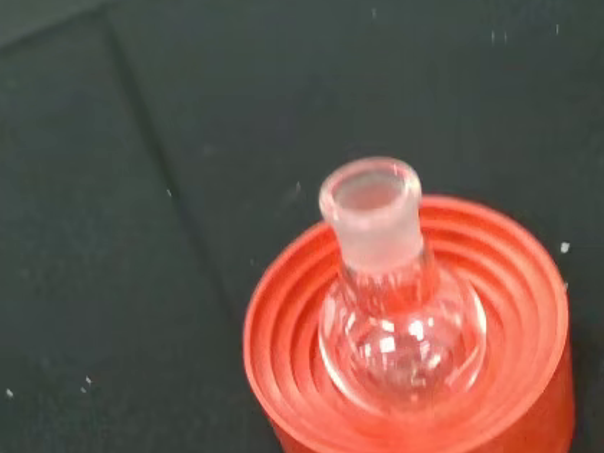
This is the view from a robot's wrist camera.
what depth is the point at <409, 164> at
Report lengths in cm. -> 36.6 centimeters
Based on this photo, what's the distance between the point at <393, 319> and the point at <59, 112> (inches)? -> 10.3 inches
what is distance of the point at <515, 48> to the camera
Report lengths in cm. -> 39.9 centimeters
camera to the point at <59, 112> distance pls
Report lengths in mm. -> 445 millimeters
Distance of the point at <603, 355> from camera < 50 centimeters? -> yes
